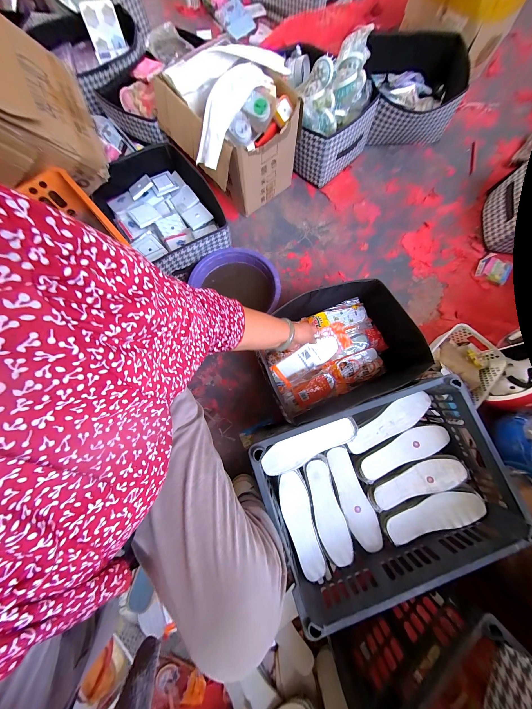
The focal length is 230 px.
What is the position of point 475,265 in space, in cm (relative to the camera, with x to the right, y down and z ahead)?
(81.4, -34.5, 87.5)

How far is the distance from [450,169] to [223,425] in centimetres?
141.4

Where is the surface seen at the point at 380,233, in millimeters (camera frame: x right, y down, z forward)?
(457, -483, 901)

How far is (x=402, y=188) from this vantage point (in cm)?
96.6

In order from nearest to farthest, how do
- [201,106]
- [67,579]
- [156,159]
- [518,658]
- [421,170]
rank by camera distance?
[67,579] → [518,658] → [201,106] → [156,159] → [421,170]

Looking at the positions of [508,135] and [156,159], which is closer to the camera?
[156,159]

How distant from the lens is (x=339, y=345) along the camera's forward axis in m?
0.612

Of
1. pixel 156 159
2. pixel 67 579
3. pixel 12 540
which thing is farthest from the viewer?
pixel 156 159

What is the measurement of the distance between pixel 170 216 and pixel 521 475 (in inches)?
51.50

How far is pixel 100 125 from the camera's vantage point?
86.4cm

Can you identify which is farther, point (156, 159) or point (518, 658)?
point (156, 159)

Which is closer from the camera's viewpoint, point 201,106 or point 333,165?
point 201,106

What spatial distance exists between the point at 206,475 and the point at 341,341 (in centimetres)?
45.9

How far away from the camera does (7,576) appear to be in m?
0.144

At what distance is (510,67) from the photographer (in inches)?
42.35

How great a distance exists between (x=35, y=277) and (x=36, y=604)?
0.766ft

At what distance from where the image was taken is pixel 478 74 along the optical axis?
1.051m

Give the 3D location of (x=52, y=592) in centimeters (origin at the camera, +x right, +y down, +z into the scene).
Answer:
(-16.5, 18.5, 17.5)

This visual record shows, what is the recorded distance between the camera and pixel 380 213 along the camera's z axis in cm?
92.1

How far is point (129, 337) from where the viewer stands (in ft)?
0.561

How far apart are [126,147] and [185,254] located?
1.770ft

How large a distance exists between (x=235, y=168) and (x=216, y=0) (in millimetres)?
1346

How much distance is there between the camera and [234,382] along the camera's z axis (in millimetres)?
766
